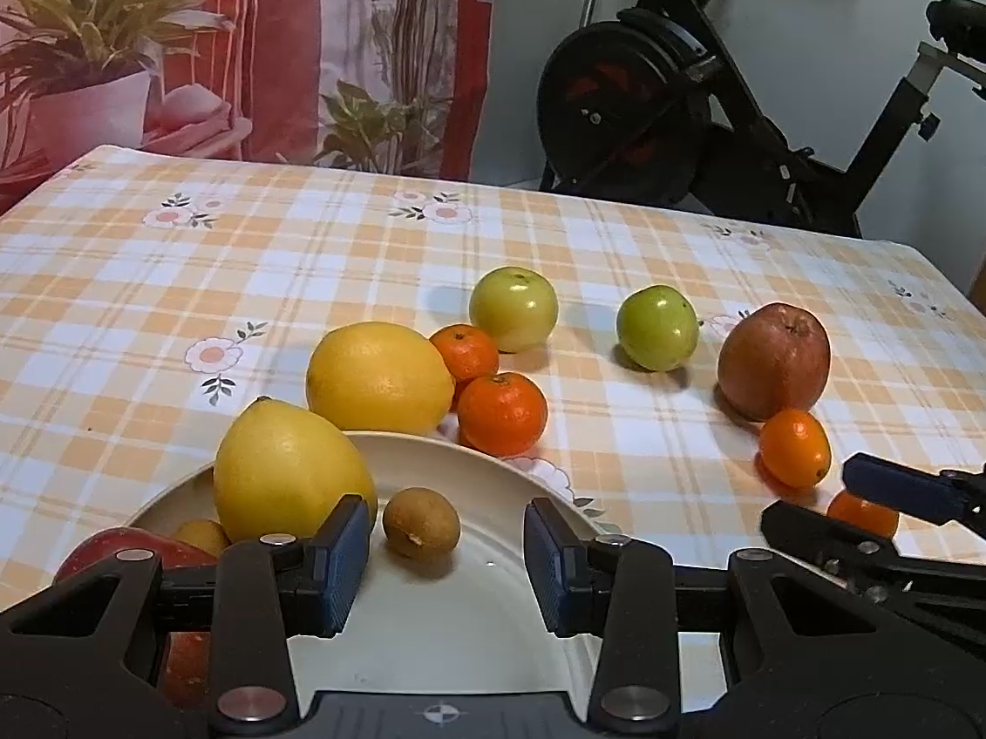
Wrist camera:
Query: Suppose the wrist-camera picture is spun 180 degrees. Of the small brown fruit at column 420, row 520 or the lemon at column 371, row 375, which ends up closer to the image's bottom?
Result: the lemon
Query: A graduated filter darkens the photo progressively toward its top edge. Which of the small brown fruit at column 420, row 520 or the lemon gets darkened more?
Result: the lemon
